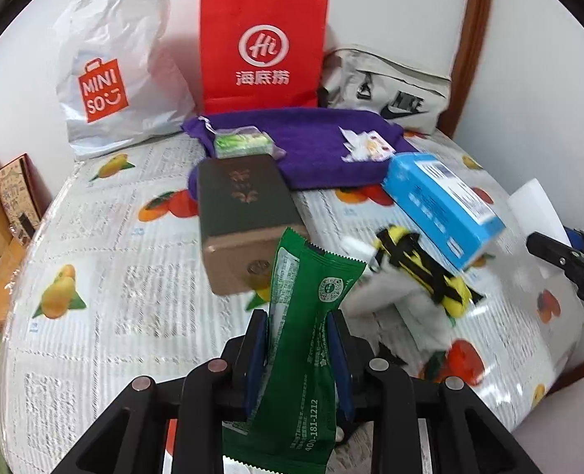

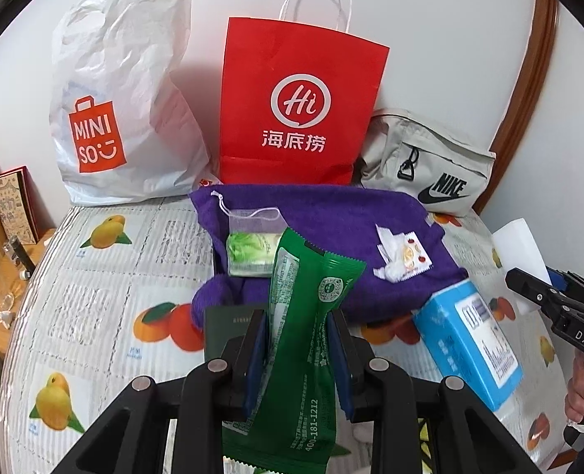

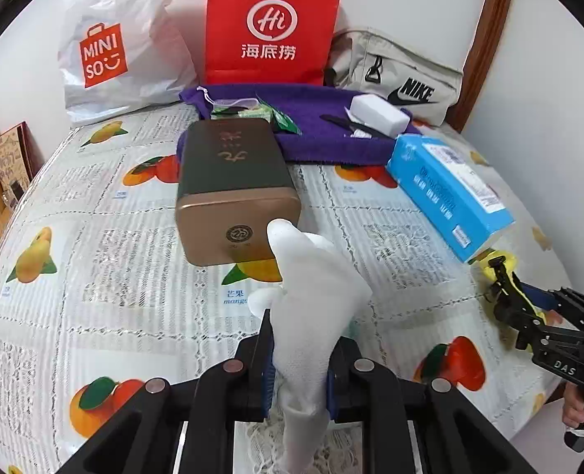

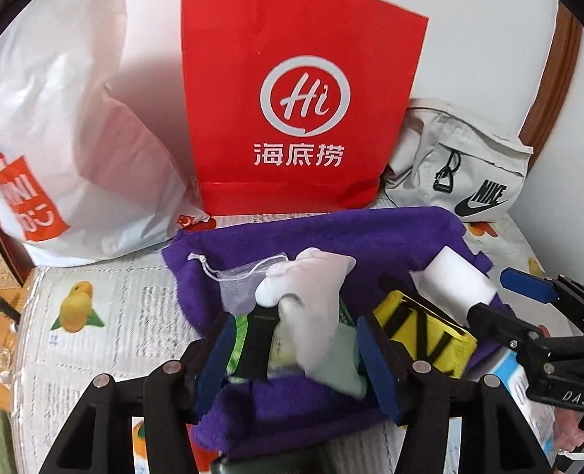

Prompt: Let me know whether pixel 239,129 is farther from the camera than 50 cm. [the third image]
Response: No

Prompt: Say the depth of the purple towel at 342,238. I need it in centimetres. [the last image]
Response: Around 29.7 cm

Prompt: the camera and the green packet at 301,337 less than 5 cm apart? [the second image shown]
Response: No

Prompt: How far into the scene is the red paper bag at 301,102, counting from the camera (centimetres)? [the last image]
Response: Around 21.8 cm

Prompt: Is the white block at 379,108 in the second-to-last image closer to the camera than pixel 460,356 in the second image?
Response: No

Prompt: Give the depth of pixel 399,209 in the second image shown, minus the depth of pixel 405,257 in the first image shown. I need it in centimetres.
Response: 23.1 cm

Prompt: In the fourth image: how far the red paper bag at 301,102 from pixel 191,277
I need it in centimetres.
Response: Around 19.1 cm

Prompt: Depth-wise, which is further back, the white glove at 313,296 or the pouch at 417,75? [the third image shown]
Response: The pouch

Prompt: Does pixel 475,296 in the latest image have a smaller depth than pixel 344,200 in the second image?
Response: Yes

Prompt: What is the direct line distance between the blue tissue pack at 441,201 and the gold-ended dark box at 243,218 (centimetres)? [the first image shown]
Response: Around 21.4 cm

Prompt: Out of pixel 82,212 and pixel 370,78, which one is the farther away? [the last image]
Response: Pixel 370,78

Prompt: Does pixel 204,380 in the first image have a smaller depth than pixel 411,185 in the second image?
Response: Yes

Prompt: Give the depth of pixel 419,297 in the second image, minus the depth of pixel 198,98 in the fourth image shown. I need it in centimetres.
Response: 6.4 cm

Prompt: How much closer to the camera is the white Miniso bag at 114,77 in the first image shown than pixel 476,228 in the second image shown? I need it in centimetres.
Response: 24.3 cm

